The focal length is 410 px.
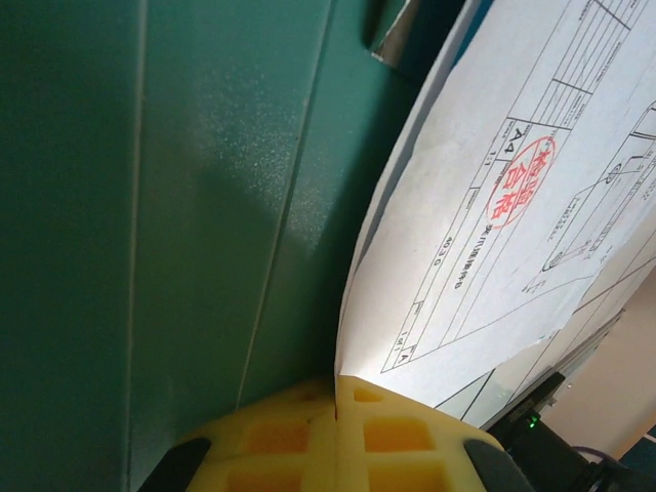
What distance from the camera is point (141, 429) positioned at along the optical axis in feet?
0.219

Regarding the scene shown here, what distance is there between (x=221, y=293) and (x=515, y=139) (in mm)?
70

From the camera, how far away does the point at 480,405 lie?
0.252m

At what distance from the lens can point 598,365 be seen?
612mm

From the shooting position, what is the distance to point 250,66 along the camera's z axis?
0.147 ft

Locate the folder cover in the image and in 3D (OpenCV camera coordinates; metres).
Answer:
[154, 204], at (-0.020, -0.005, 0.047)

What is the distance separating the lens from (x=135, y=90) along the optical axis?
0.039 m

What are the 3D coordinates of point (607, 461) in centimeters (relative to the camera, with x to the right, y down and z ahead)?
(24.7, 18.7, 35.2)

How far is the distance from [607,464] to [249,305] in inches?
16.59

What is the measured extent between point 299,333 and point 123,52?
0.189 ft

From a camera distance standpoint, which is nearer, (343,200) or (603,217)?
(343,200)

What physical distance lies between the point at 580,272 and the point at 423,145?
18.7cm

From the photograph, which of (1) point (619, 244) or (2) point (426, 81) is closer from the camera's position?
(2) point (426, 81)

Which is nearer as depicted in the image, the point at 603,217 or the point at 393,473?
the point at 393,473

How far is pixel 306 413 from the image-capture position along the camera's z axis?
0.073 meters

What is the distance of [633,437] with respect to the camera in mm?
591

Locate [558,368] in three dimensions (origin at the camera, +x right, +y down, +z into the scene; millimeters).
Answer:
(242, 125, 420)

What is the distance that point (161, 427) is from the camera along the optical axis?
7.0 centimetres
